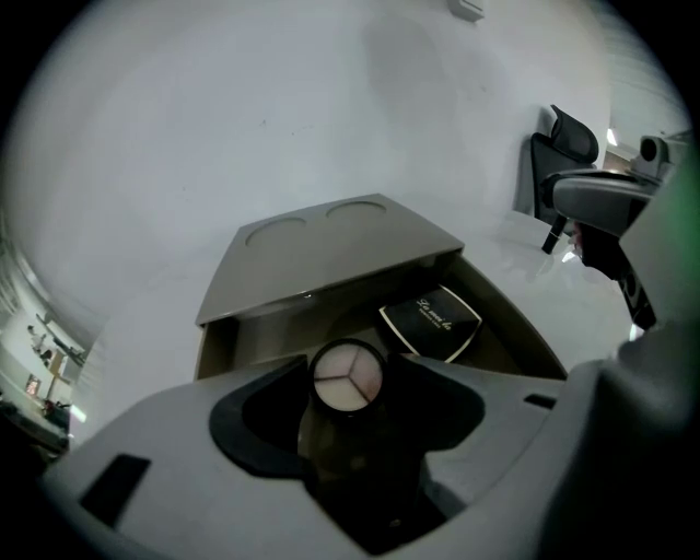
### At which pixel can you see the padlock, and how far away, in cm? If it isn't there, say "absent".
absent

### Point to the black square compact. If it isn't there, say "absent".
430,321

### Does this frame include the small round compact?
yes

